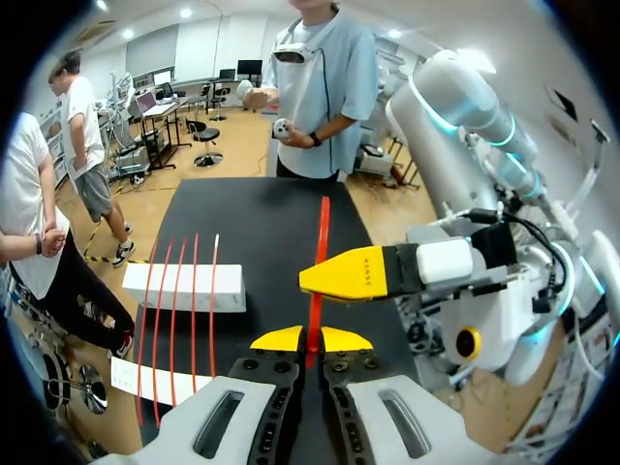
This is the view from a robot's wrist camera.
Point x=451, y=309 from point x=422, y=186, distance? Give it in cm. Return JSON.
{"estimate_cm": 321.9}
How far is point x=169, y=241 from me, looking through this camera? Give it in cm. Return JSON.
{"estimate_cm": 49.8}
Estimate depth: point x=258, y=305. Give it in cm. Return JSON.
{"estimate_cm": 45.2}
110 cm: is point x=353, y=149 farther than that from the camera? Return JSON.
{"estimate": false}
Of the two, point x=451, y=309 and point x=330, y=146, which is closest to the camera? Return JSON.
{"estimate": "point x=451, y=309"}
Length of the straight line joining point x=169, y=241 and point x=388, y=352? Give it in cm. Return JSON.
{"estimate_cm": 67.6}
